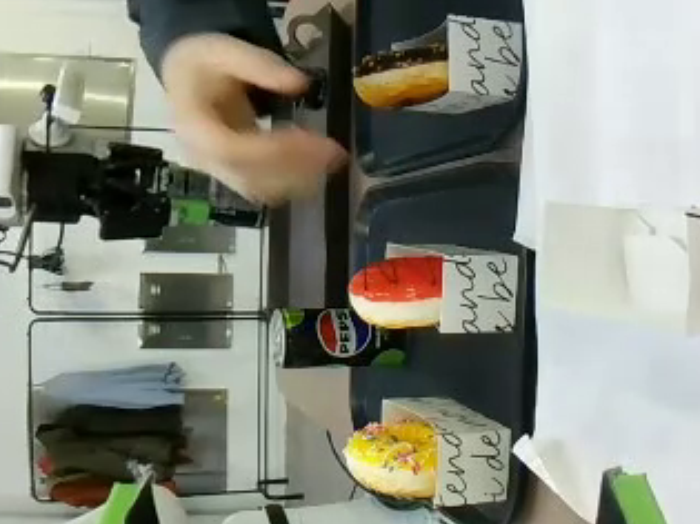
> What's the z-distance of the surface at 225,489 from the camera?
12.6 feet, roughly.
> Of the surface at 638,169 and the surface at 212,500, which sits deeper in the scene?
I think the surface at 212,500.
> The surface at 101,391 is how far from the camera?
I'd estimate 11.9 feet.
